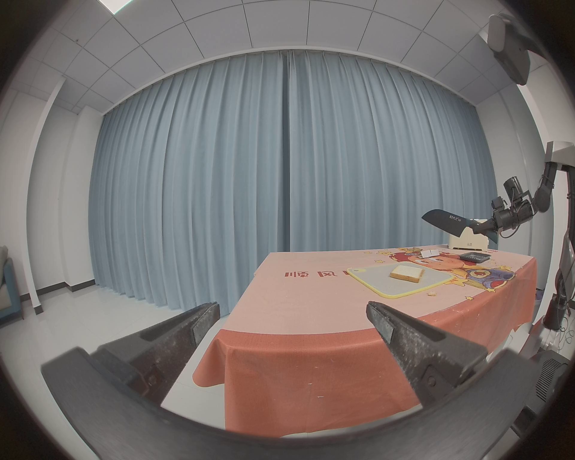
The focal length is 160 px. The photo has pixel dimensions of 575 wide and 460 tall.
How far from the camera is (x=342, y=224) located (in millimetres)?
1209

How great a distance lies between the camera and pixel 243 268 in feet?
4.137

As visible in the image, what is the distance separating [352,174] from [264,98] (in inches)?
42.29

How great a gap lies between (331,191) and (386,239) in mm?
637

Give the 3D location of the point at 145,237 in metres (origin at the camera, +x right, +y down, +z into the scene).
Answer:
(-1.471, 0.084, 1.263)

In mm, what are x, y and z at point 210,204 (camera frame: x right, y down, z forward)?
(-657, -203, 1233)

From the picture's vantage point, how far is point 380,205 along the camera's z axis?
47.92 inches

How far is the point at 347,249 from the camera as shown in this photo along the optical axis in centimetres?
123.4

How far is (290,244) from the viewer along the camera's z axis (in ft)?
3.902

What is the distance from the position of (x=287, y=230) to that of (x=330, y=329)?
41.49 inches

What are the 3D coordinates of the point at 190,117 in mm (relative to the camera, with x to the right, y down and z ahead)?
(-991, -1134, 1212)

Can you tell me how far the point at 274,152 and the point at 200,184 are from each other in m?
0.700

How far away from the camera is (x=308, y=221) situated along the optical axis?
1.223 meters

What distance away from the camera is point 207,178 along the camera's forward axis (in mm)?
1228

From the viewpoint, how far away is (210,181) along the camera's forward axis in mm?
1215

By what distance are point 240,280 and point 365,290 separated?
1.164 m

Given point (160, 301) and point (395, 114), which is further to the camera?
point (160, 301)

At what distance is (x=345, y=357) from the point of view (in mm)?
148

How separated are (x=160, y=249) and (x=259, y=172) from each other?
47.16 inches
